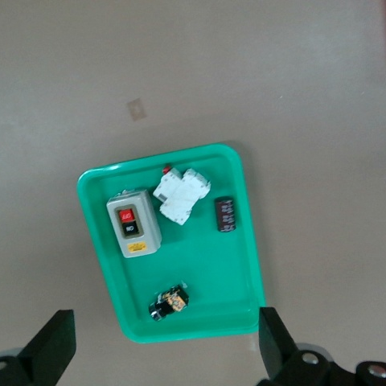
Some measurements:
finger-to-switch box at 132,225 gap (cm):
32.2
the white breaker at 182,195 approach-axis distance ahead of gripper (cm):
31.1
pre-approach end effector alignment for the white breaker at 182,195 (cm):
right 0.0; up 3.6
